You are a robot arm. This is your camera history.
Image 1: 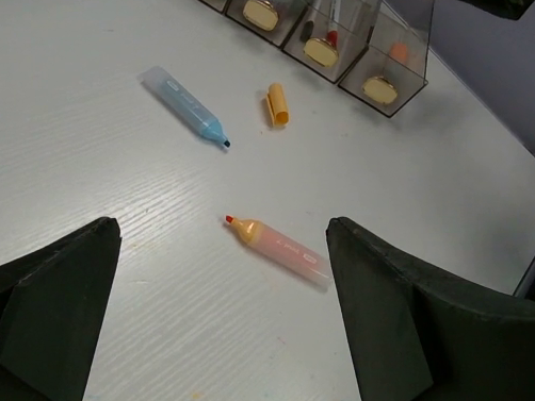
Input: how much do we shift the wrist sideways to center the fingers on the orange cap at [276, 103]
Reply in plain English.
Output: With respect to the gripper tips, the lateral displacement of the orange cap at [276, 103] is 4.5 centimetres to the right.
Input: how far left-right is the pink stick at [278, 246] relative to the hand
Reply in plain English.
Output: With respect to the gripper tips, the lateral displacement of the pink stick at [278, 246] is 3.9 centimetres to the right.
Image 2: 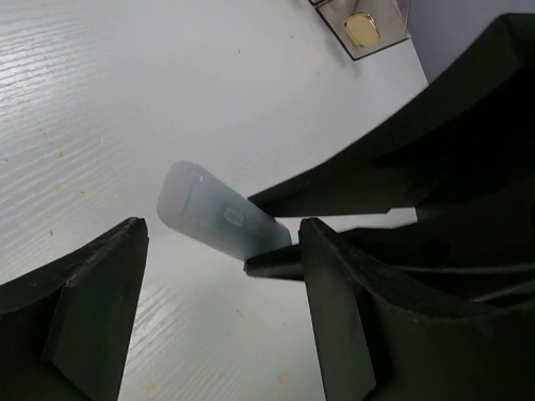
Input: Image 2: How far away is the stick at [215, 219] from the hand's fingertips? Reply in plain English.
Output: The stick at [215, 219] sits 0.8 centimetres from the gripper's fingertips.
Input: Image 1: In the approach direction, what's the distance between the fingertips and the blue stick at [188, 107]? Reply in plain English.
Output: The approach-axis offset between the TCP and the blue stick at [188, 107] is 20.6 centimetres.
